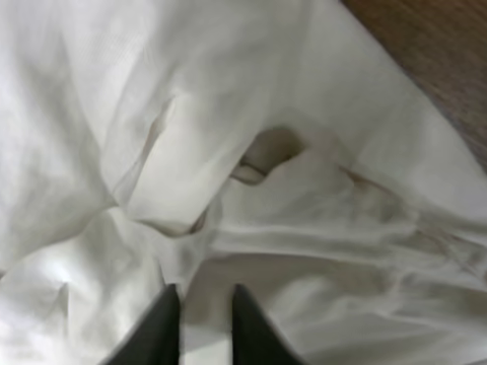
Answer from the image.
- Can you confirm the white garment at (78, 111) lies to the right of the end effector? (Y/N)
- N
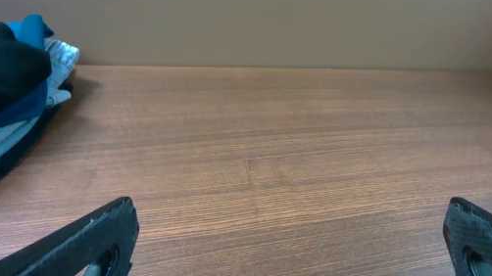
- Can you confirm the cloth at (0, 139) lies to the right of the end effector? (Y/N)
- N
